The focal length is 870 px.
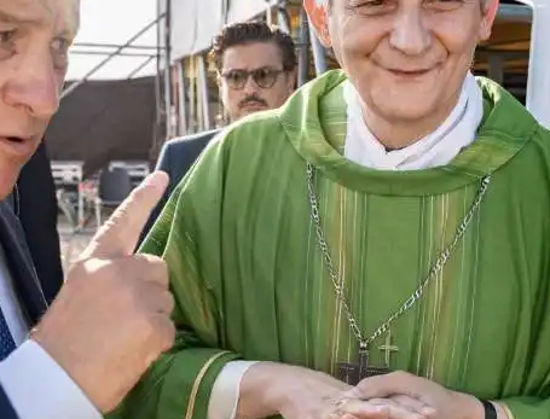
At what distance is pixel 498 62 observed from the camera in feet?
25.6

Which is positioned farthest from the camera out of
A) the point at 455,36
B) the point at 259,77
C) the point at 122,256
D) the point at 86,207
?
the point at 86,207

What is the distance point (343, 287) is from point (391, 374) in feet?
0.88

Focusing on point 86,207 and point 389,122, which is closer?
point 389,122

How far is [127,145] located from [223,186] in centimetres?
1394

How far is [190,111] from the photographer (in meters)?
12.7

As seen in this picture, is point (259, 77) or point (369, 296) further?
point (259, 77)

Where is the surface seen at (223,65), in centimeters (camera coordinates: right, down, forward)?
(-23, -64, 385)

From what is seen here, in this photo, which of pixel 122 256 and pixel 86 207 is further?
pixel 86 207

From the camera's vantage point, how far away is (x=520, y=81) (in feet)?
27.6

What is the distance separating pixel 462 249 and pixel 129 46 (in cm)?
1389

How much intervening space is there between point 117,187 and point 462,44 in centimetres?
1225

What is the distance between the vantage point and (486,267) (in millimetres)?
1570

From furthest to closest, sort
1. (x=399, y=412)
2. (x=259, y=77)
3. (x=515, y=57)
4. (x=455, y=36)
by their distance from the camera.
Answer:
(x=515, y=57)
(x=259, y=77)
(x=455, y=36)
(x=399, y=412)

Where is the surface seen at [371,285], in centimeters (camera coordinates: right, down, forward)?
(18, 14, 160)

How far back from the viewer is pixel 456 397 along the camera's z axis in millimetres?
1402

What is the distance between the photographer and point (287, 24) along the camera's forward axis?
585 centimetres

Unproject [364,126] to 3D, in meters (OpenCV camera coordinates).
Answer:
(0.17, -0.16, 1.70)

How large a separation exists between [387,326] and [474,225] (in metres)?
0.24

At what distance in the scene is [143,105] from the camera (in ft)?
50.5

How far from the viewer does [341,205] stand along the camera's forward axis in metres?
1.64

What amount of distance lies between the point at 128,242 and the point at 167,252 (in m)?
0.53

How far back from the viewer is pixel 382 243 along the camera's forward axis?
161 centimetres
